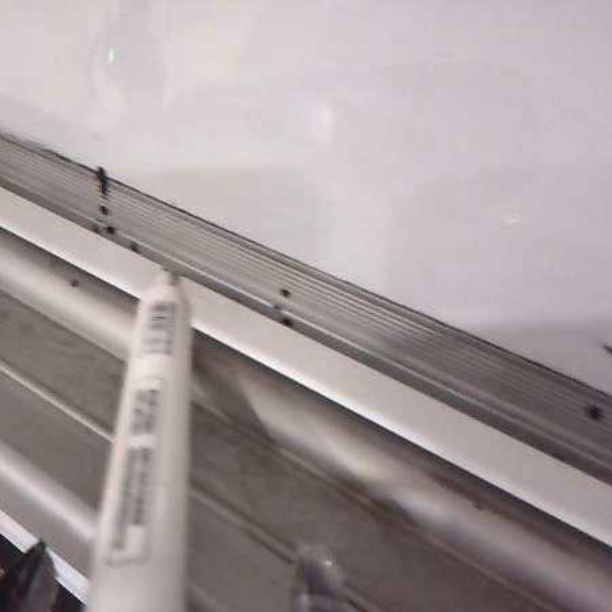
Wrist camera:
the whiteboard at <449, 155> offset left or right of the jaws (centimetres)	right: 5
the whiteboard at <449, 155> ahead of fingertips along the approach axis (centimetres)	6
